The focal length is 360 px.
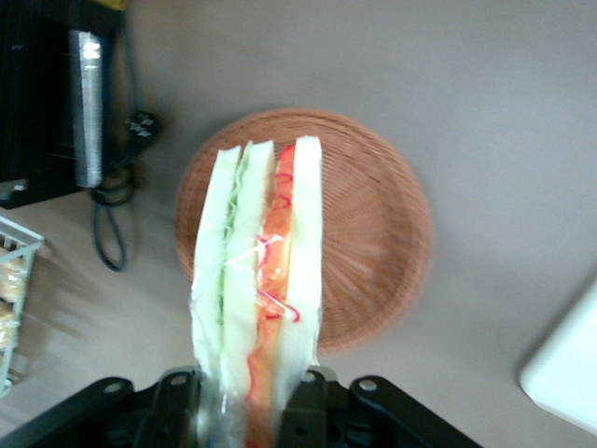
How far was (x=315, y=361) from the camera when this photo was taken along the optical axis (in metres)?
0.116

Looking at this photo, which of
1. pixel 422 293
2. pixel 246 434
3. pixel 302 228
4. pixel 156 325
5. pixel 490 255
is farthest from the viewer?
pixel 156 325

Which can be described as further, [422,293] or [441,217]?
[422,293]

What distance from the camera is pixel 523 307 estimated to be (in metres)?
0.449

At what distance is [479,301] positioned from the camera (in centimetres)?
45.6

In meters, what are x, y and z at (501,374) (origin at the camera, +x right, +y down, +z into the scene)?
(0.268, 0.195, 0.481)

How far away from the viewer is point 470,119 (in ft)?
1.301

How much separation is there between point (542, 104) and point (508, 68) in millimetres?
52

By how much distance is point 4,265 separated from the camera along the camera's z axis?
52.3 cm

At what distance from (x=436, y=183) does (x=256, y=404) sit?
0.376 metres

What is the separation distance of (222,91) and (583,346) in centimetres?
54.4

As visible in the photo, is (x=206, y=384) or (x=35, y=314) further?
(x=35, y=314)

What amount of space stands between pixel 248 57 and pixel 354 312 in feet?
1.083

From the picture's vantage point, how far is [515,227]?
42.2 centimetres

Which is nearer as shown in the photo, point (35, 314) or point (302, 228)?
point (302, 228)

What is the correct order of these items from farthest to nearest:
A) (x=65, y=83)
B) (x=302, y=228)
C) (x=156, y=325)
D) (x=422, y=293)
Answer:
(x=156, y=325)
(x=422, y=293)
(x=65, y=83)
(x=302, y=228)

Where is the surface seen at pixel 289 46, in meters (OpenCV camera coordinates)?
(-0.013, -0.206, 0.406)

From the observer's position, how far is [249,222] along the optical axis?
0.124 meters

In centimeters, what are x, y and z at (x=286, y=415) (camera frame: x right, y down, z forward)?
(-0.4, 4.6, 8.9)

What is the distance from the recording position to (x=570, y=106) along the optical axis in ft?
1.239

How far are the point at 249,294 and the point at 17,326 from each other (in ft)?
2.189

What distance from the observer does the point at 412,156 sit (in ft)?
1.371

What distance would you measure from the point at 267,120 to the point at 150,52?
0.595 ft
